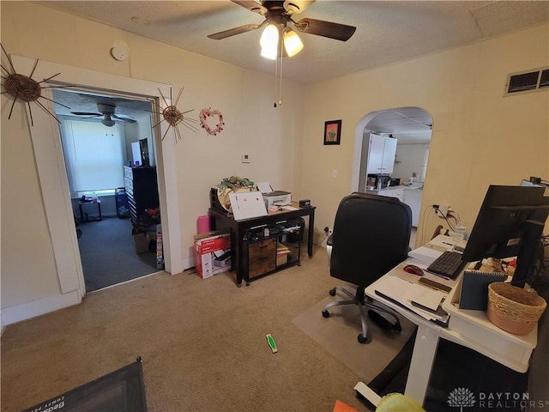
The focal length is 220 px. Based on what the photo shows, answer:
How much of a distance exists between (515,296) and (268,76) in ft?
10.9

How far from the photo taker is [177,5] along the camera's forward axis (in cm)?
169

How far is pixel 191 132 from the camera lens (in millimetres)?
2588

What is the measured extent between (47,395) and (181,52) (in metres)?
3.01

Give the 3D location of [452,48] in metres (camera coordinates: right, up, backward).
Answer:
(1.74, 1.54, -2.19)

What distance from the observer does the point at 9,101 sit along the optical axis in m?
1.71

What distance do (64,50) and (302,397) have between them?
3136mm

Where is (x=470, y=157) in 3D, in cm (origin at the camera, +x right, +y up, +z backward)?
(195, 48, -222)

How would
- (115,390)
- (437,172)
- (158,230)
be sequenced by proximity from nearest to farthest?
(115,390), (437,172), (158,230)

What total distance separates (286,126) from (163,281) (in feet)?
8.98

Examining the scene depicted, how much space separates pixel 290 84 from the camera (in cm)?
341

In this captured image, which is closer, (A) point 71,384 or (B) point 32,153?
(A) point 71,384

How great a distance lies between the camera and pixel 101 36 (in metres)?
1.97

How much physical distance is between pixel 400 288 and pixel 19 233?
2.86m

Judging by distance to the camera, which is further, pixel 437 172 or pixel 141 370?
pixel 437 172

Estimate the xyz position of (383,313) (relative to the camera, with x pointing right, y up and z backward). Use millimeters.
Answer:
(978, -971, -2014)

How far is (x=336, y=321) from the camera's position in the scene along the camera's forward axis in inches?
78.3

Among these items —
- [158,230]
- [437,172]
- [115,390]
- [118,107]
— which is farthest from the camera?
[118,107]

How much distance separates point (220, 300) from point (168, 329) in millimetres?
509

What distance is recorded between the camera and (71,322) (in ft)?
6.29

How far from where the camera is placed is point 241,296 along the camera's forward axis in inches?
90.9

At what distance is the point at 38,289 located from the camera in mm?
1974
